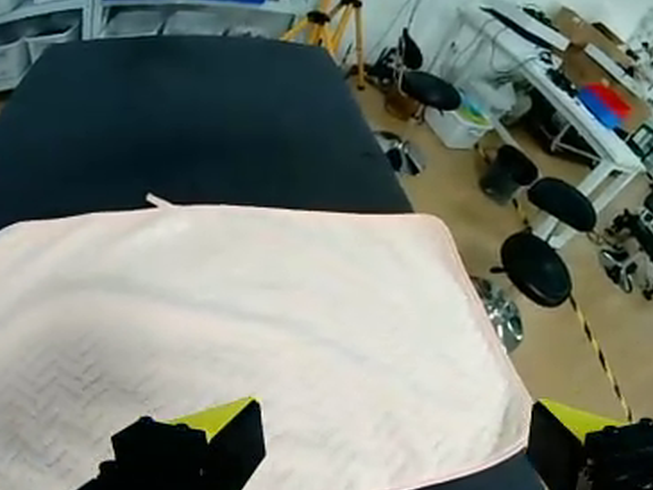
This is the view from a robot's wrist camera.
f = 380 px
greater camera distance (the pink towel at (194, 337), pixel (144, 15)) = pixel (144, 15)
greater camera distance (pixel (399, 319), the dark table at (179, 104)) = dark table at (179, 104)
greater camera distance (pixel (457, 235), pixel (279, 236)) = pixel (457, 235)
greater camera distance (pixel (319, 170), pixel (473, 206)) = pixel (473, 206)
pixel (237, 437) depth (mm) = 90
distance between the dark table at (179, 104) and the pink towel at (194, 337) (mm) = 391
